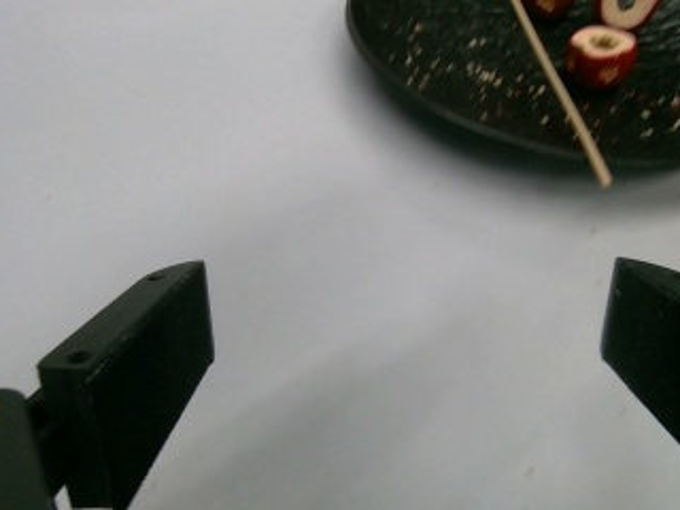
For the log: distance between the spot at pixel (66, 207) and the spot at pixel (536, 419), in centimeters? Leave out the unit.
17.8
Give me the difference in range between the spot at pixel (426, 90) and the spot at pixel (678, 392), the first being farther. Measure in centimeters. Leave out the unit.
11.1
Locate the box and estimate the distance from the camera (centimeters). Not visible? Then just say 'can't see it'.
can't see it
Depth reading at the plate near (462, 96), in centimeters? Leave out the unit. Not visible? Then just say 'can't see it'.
19.3
